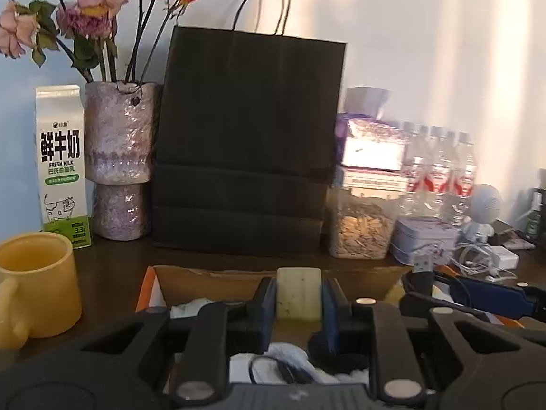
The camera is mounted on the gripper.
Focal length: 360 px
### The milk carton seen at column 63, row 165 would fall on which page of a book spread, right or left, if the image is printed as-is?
Left

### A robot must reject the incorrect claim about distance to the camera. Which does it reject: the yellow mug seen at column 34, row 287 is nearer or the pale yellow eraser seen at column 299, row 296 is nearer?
The yellow mug is nearer

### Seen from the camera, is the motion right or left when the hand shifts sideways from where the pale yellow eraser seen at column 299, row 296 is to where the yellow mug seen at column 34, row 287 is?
Left

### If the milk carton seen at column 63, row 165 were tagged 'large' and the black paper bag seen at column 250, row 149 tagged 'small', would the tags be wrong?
Yes

